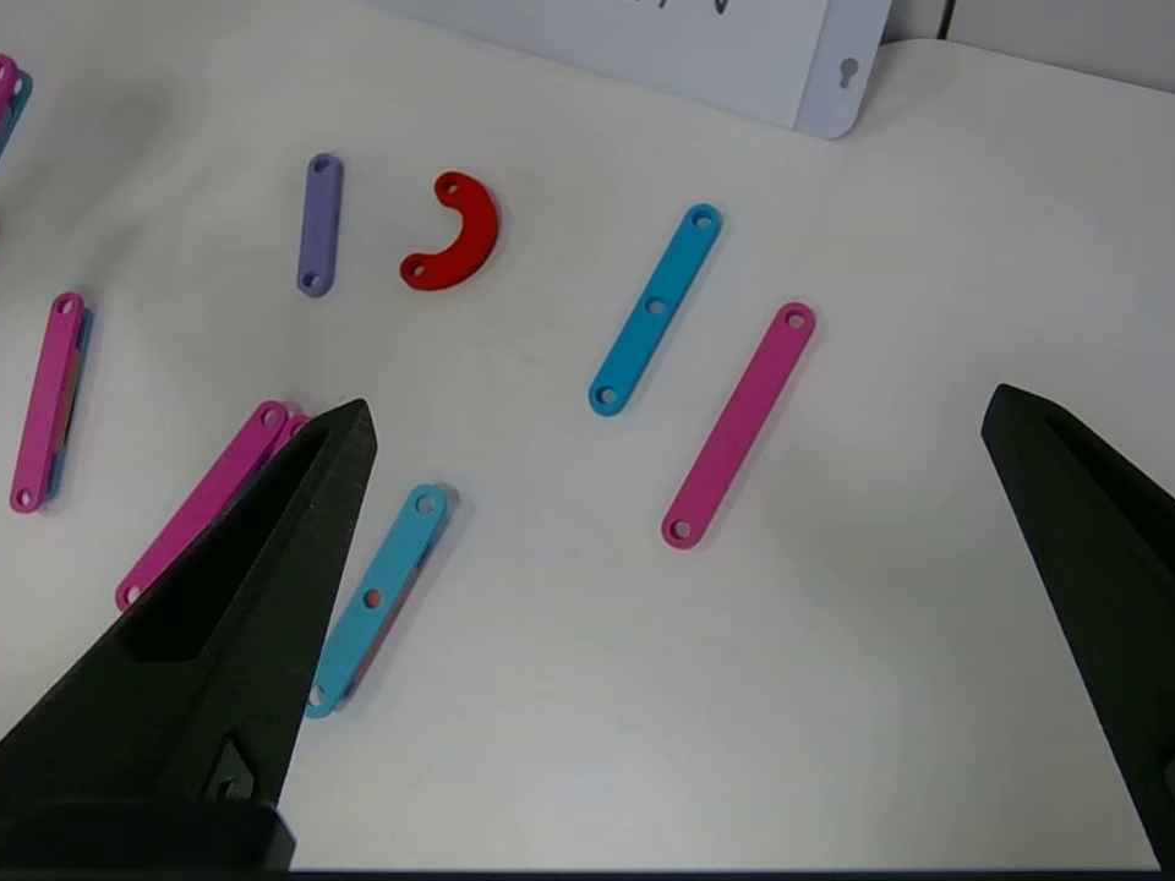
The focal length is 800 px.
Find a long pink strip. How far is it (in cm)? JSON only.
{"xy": [33, 463], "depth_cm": 43.6}
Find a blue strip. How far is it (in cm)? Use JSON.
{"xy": [692, 242], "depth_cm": 39.6}
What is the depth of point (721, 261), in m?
0.40
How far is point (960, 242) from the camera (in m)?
0.38
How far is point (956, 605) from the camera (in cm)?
33.5
